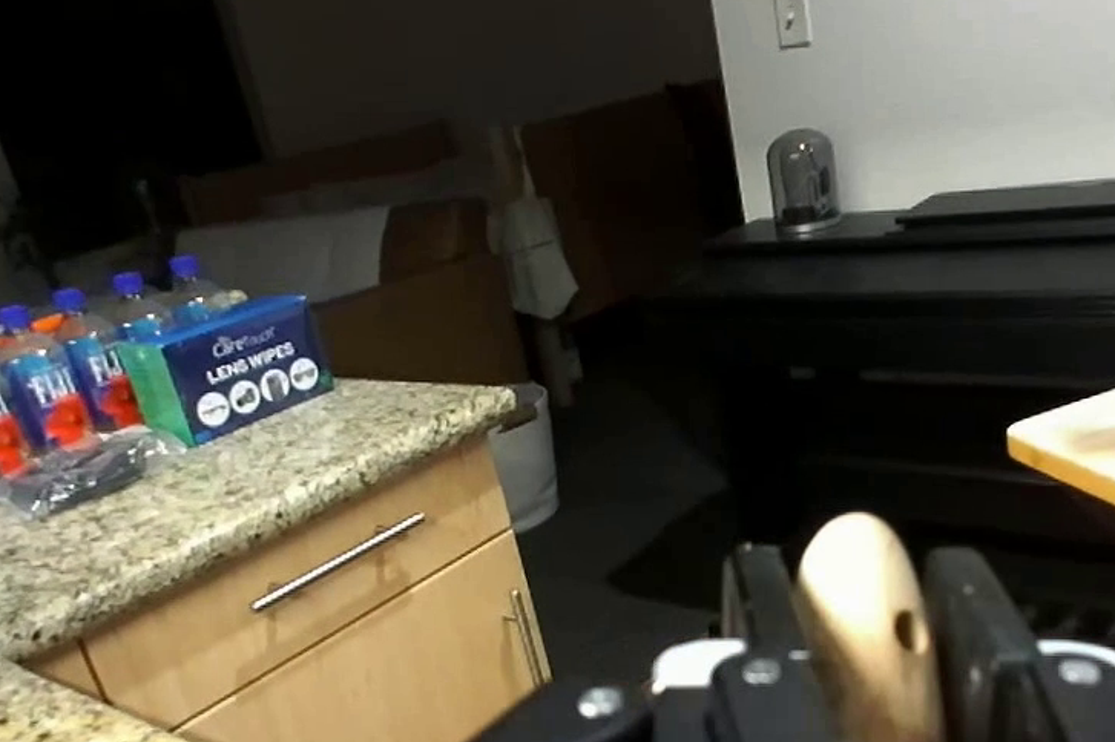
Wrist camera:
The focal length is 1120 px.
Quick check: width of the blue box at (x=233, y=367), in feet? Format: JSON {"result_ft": 0.4}
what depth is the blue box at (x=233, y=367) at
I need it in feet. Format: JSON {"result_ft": 4.0}
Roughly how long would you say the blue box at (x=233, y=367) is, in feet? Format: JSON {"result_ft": 0.7}
